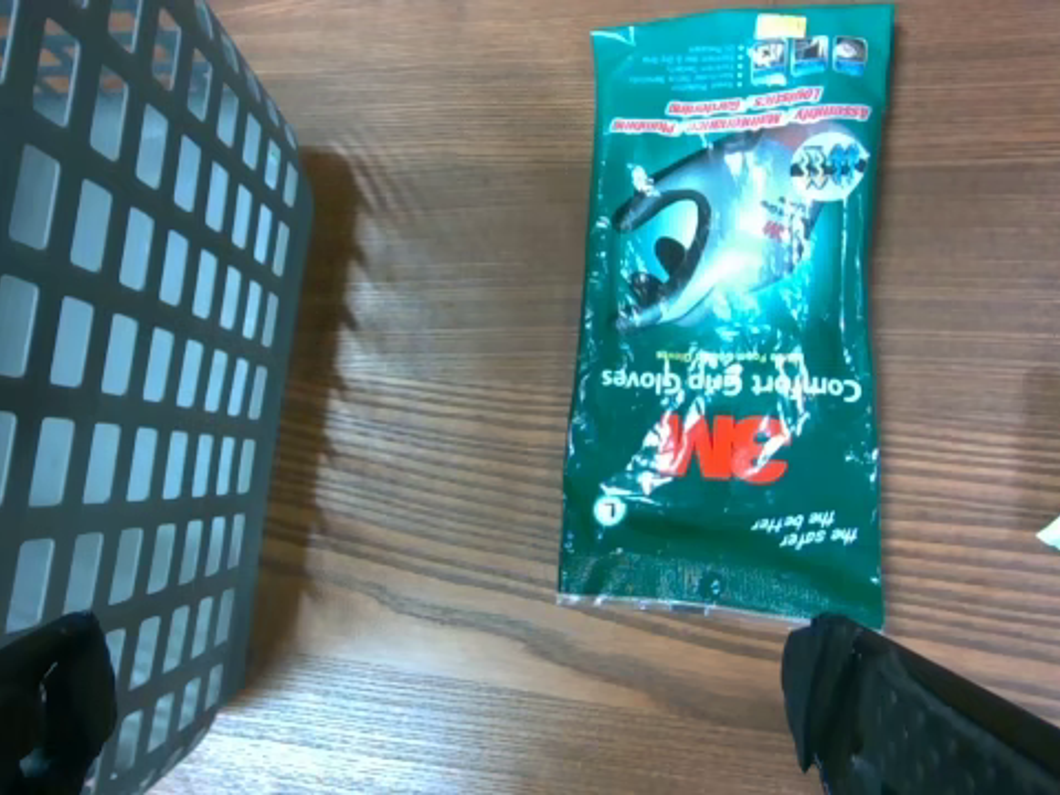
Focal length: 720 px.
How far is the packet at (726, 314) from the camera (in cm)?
32.1
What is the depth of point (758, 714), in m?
0.329
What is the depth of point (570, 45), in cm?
39.0
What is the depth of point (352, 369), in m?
0.399
